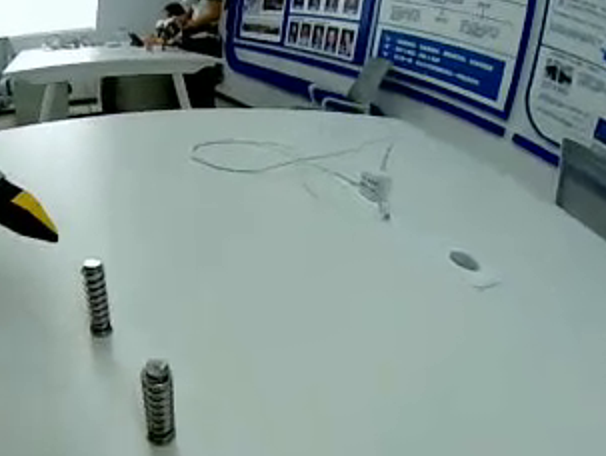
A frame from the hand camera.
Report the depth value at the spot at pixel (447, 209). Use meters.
0.637 meters
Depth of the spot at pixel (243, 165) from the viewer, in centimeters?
62.2 centimeters
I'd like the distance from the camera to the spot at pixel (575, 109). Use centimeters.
173.6 centimeters
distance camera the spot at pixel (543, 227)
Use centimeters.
70.6 centimeters
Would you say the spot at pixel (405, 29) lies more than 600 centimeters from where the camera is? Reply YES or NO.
NO
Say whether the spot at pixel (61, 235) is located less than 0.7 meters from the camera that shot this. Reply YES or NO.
YES
